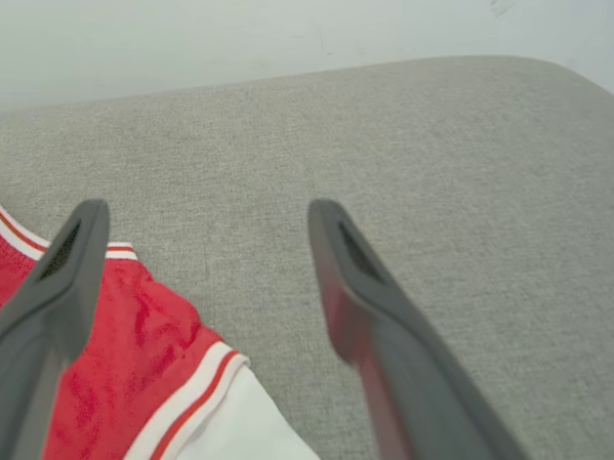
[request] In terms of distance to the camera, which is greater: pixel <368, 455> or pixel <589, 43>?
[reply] Probably pixel <589, 43>.
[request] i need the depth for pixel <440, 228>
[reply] The camera is 28.4 cm from pixel <440, 228>.
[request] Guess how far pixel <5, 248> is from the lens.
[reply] The depth is 24.9 cm.
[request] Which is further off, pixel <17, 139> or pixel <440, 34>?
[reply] Pixel <440, 34>, by depth.
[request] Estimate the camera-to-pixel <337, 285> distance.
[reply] 9.0 cm from the camera.
